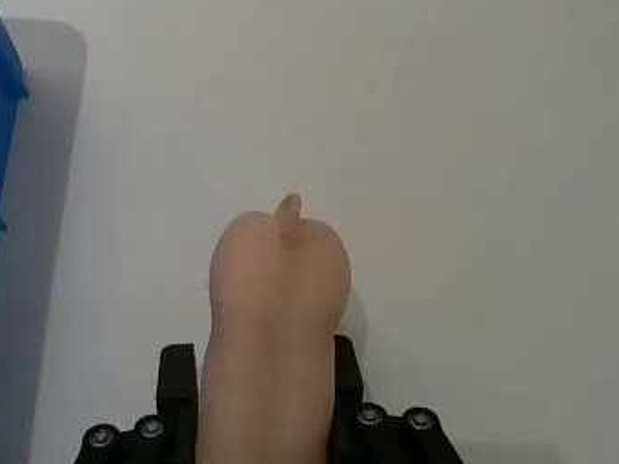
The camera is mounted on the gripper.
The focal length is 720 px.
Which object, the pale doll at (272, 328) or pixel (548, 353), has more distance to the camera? Pixel (548, 353), it's more distant.
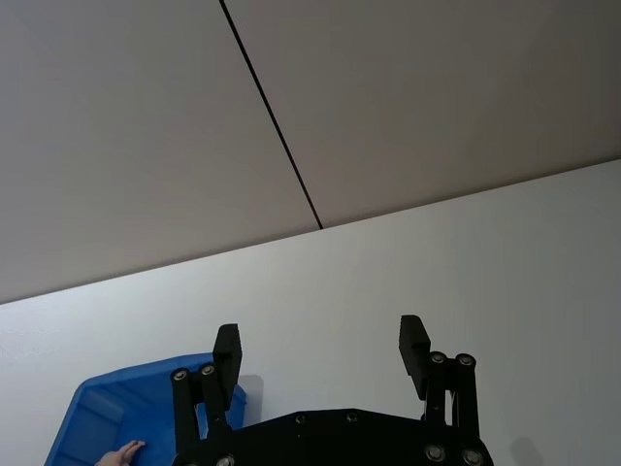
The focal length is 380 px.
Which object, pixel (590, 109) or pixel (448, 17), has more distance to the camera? Pixel (590, 109), it's more distant.
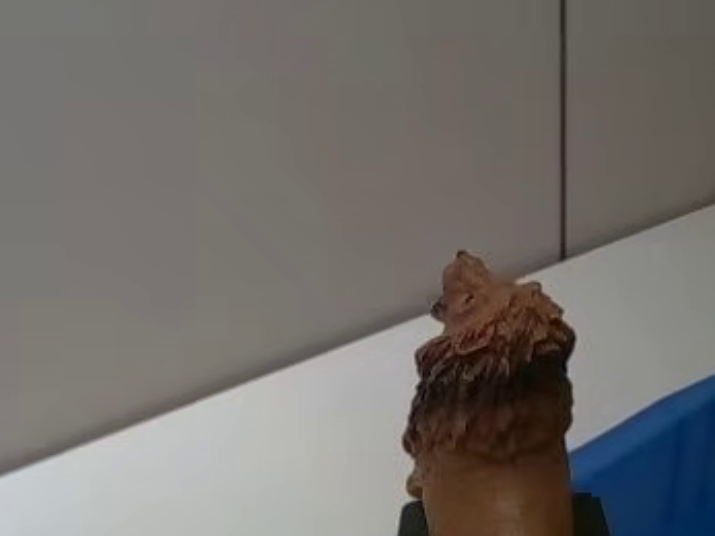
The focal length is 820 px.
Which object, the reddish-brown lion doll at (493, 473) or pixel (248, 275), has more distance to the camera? Pixel (248, 275), it's more distant.
